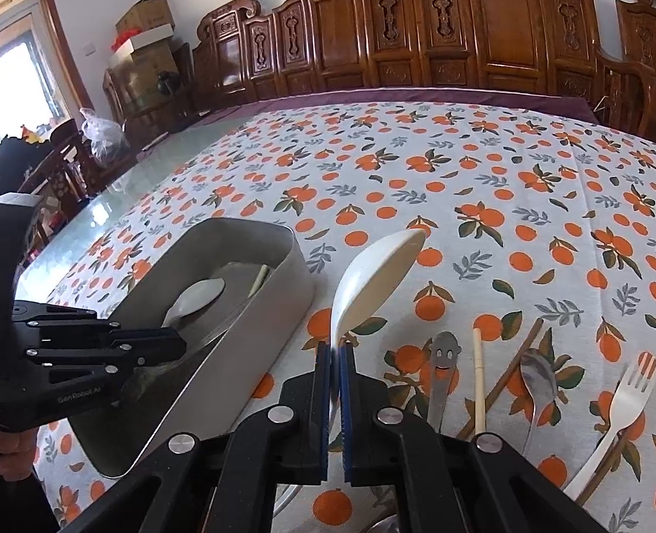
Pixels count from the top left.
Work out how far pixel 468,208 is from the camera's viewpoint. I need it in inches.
10.9 inches
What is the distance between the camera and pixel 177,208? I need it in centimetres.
44.5 centimetres
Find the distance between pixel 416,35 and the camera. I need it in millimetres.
944 millimetres
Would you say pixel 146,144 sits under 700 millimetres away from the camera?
no
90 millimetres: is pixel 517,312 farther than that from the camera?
yes
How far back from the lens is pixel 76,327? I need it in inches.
6.2 inches
